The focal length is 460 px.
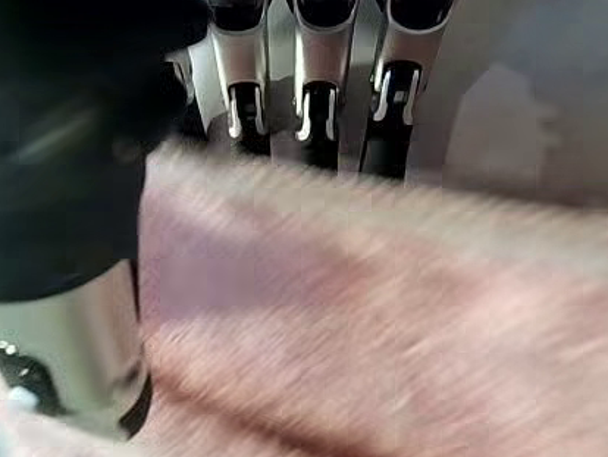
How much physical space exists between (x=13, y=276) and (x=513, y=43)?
15.5 cm

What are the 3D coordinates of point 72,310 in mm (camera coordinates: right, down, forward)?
(-39, 14, 76)

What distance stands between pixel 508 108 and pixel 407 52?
0.053 meters

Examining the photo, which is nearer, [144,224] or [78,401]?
[78,401]

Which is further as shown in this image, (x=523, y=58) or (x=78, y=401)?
(x=523, y=58)

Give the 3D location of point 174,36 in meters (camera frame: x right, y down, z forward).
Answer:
(-0.017, -0.026, 0.060)

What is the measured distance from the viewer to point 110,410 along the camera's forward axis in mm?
102

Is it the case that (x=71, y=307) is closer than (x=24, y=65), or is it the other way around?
(x=24, y=65)

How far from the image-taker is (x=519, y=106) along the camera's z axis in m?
0.160

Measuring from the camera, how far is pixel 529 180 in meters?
0.168

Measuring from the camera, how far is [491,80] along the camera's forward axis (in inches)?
6.23

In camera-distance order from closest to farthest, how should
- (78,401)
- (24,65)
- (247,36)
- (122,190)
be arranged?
(24,65) → (122,190) → (78,401) → (247,36)

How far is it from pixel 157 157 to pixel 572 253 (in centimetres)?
11.6

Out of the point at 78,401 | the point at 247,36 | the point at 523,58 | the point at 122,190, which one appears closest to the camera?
the point at 122,190

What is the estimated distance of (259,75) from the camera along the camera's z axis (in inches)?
5.32

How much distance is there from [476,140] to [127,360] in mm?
135

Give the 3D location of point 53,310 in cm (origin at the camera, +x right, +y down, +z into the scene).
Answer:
(-4.0, 1.3, 7.3)

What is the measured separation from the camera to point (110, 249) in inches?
2.94

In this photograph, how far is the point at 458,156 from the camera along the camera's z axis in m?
0.171

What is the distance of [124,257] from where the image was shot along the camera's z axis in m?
0.081

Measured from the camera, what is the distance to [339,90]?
0.464 ft

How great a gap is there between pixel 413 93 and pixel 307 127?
3.3cm

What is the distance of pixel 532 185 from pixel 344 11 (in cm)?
9.7
